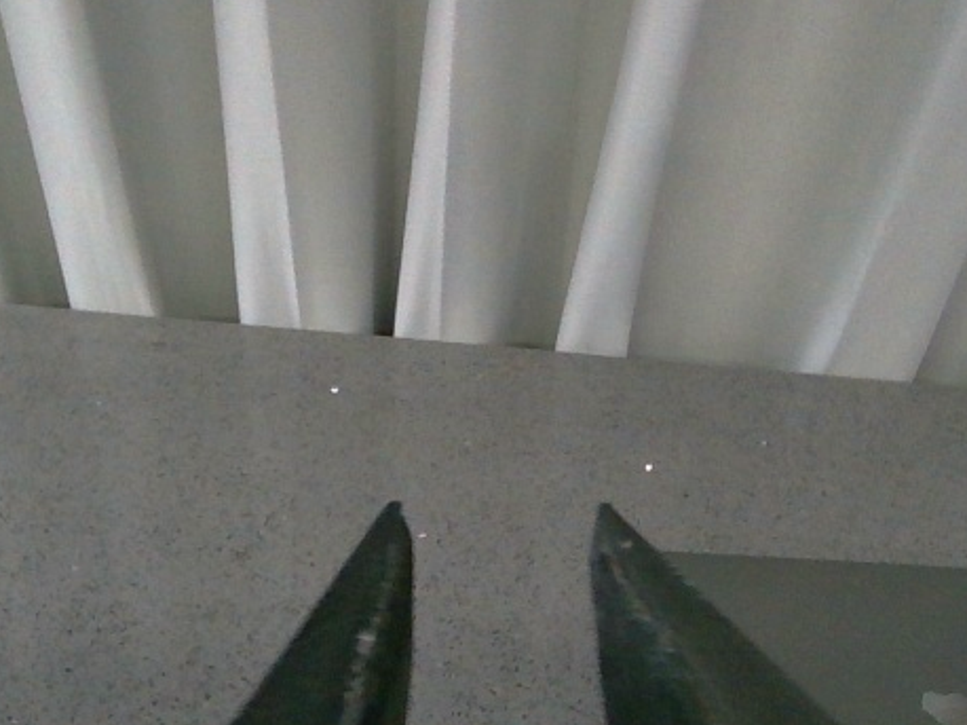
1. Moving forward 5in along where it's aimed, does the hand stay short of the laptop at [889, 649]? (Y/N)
Y
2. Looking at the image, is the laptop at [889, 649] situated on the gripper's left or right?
right
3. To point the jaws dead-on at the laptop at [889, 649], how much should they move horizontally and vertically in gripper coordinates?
right: 9.2in, then down: 10.7in
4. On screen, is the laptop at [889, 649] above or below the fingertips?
below
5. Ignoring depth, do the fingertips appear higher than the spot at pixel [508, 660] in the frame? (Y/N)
Y
